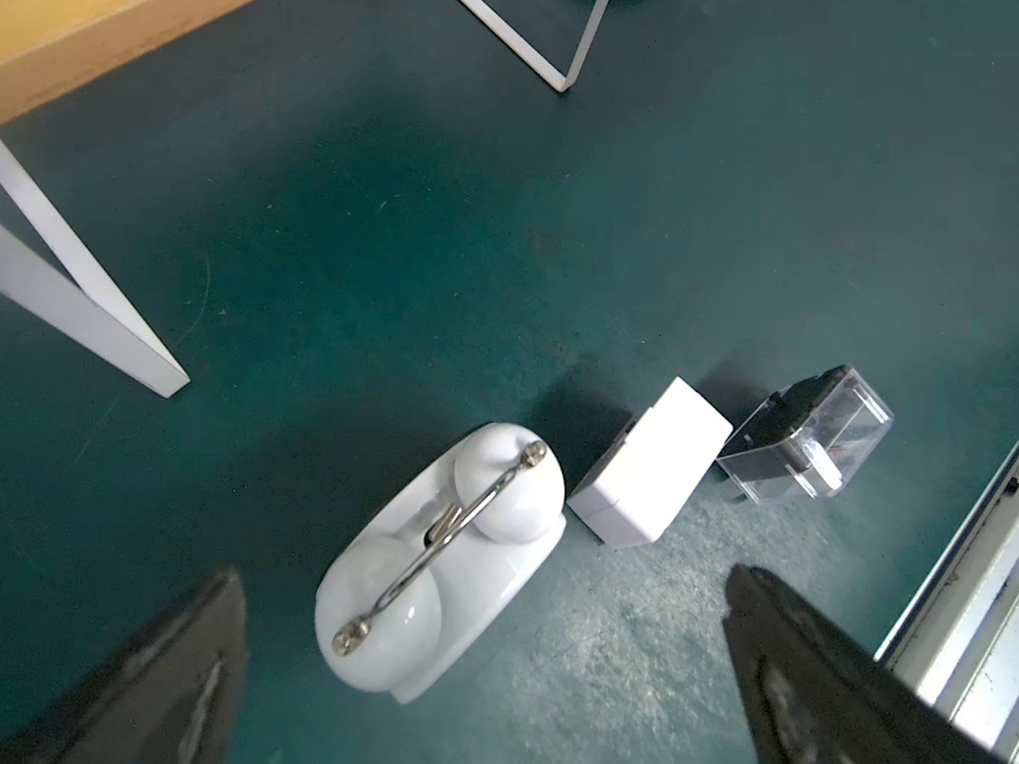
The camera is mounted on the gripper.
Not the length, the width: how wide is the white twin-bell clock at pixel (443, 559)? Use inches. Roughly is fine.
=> 2 in
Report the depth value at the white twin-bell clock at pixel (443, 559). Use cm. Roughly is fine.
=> 14 cm
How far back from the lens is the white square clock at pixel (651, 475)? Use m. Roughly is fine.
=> 0.19 m
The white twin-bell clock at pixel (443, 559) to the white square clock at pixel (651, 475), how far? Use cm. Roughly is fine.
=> 9 cm
